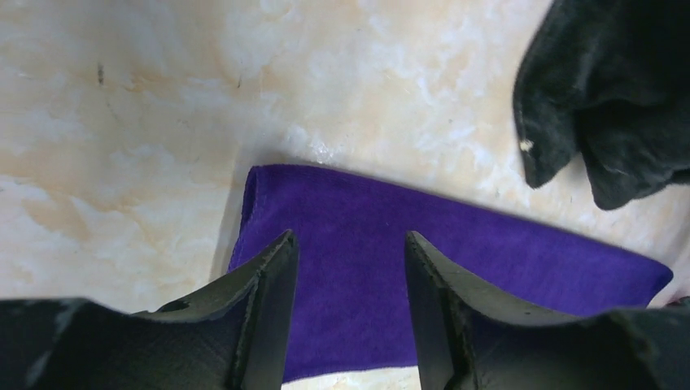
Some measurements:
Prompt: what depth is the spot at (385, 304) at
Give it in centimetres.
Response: 25.2cm

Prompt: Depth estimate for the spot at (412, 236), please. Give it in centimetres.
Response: 13.7cm

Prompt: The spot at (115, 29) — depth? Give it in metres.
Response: 0.141m

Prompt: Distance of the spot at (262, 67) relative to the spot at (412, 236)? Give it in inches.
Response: 4.3in

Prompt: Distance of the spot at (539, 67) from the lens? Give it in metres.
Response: 0.241m

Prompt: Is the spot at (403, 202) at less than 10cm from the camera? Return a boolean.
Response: False

